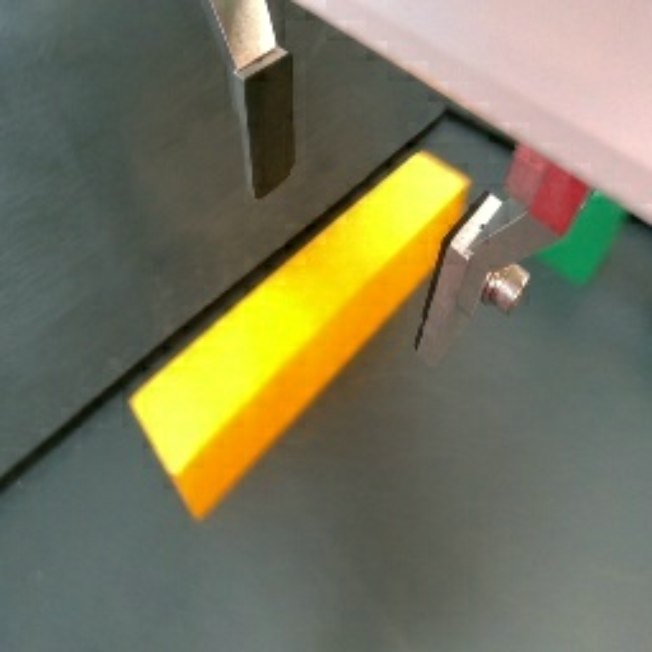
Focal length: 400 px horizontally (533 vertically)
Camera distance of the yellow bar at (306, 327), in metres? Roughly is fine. Its depth is about 0.19 m.
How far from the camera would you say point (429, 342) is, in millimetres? Approximately 136 mm.
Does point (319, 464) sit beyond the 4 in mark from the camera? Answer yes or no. yes
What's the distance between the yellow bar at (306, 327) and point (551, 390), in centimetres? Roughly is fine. That's roughly 13 cm.
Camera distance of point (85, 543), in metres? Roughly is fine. Approximately 0.18 m.
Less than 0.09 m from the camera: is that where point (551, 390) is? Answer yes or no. no
